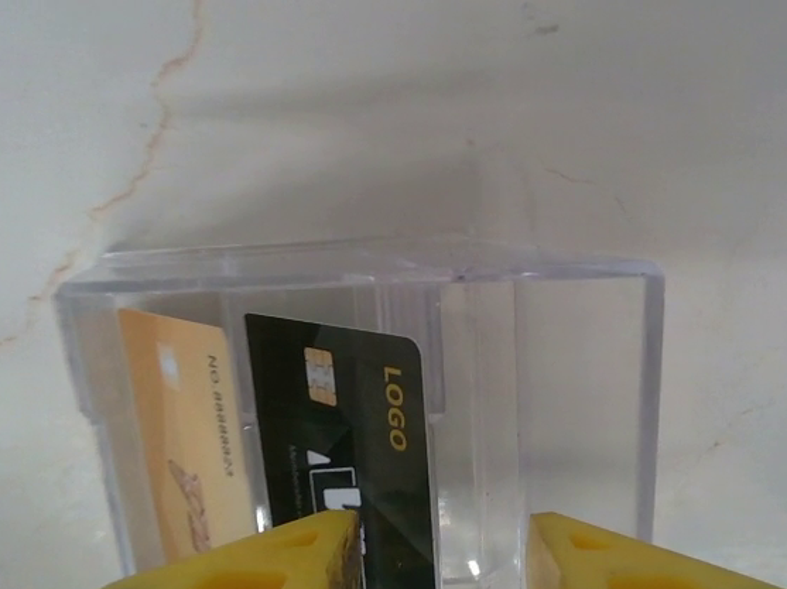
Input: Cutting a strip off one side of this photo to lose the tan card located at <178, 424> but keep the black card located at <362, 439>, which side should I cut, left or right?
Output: left
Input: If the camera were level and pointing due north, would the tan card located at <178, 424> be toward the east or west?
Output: west
